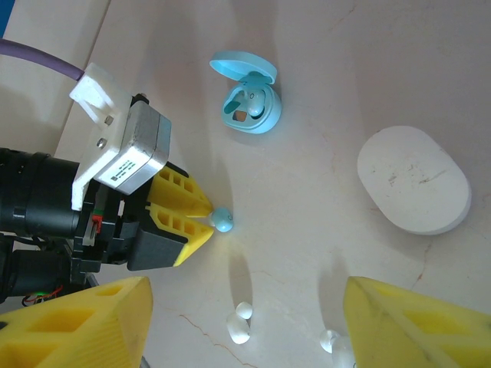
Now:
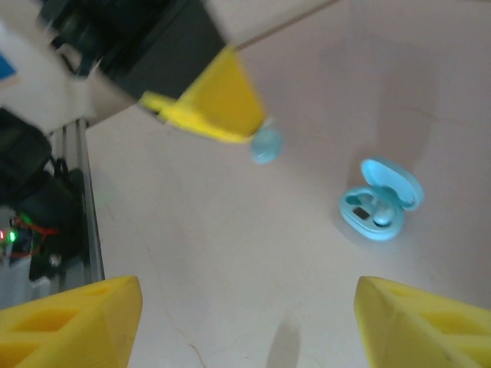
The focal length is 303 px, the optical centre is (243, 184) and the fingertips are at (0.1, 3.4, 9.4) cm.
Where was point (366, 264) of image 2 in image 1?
[268, 159]
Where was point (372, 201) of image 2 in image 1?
[244, 95]
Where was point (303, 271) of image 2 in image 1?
[227, 200]
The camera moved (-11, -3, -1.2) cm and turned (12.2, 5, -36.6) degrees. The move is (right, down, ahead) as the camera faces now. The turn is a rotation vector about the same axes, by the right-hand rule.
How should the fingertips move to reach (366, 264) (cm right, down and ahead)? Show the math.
In image 1: (268, 159)
Lens distortion: small
With the camera's turn undone = (268, 159) rotated by (-12.2, -5, 36.6) degrees = (233, 231)
Shift in x = 233 - 366 = -133 px
Pixels from centre = 233 - 243 = -10 px
Depth = (focal length × move right - pixels from centre × move ahead) / shift = (303 × (-11) - (-10) × (-1.2)) / (-133) = (-3333 - 12) / (-133) = -3345 / (-133) = 25.2 cm
Right of the camera = (x - centre x) × depth / focal length = (366 - 243) × 25.2 / 303 = 10.2 cm
Down from the camera = (y - centre y) × depth / focal length = (264 - 184) × 25.2 / 303 = 6.7 cm
From the fingertips = (right, down, depth) - fingertips = (10.2, 6.7, 25.2) - (0.1, 3.4, 9.4) = (10.1, 3.3, 15.8) cm
Between the fingers? no
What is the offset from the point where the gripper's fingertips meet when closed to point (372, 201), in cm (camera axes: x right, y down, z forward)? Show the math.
In image 1: (244, 95)
Lens distortion: small
With the camera's turn undone = (244, 95) rotated by (-12.2, -5, 36.6) degrees = (251, 167)
Shift in x = 251 - 372 = -121 px
Pixels from centre = 251 - 243 = 8 px
Depth = (focal length × move right - pixels from centre × move ahead) / shift = (303 × (-11) - 8 × (-1.2)) / (-121) = (-3333 - (-9.6)) / (-121) = -3323.4 / (-121) = 27.5 cm
Right of the camera = (x - centre x) × depth / focal length = (372 - 243) × 27.5 / 303 = 11.7 cm
Down from the camera = (y - centre y) × depth / focal length = (201 - 184) × 27.5 / 303 = 1.5 cm
From the fingertips = (right, down, depth) - fingertips = (11.7, 1.5, 27.5) - (0.1, 3.4, 9.4) = (11.6, -1.9, 18.1) cm
Between the fingers? no
